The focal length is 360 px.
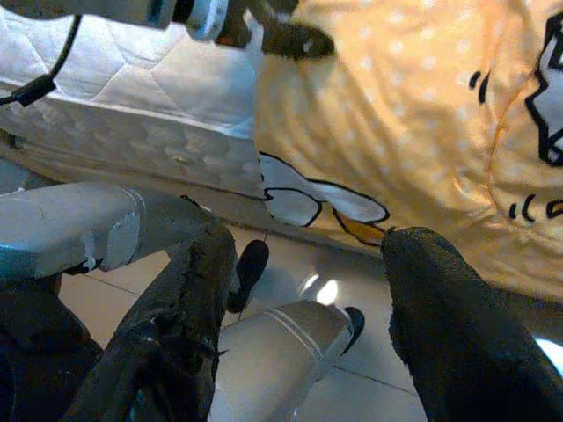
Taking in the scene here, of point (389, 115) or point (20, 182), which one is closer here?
point (389, 115)

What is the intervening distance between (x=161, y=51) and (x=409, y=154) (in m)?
0.300

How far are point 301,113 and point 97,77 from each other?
0.285m

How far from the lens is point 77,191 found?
0.344 metres

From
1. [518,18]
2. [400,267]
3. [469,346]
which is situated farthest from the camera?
[518,18]

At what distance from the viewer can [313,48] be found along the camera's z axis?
1.006ft

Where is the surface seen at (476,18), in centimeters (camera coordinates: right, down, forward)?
(15.9, -15.5, 28.2)

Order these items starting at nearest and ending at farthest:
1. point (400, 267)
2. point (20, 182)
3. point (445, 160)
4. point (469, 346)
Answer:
point (469, 346), point (400, 267), point (445, 160), point (20, 182)

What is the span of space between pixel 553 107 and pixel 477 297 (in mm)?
273

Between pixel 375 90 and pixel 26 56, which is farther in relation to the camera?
pixel 26 56

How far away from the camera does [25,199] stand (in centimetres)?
30.2

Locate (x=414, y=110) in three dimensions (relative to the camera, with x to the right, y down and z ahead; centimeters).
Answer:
(11.9, -8.8, 30.7)

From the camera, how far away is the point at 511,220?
340 millimetres

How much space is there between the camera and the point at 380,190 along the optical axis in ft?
1.294

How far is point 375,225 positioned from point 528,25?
0.261 metres

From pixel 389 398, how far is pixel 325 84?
0.686 m

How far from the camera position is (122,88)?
1.490 feet

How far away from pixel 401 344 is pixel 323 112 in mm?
288

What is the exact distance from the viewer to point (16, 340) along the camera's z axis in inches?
9.36

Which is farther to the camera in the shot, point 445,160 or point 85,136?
point 85,136

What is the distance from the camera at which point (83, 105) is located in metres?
0.526

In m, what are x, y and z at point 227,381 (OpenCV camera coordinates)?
(-0.034, 0.116, 0.240)

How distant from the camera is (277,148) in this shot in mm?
409
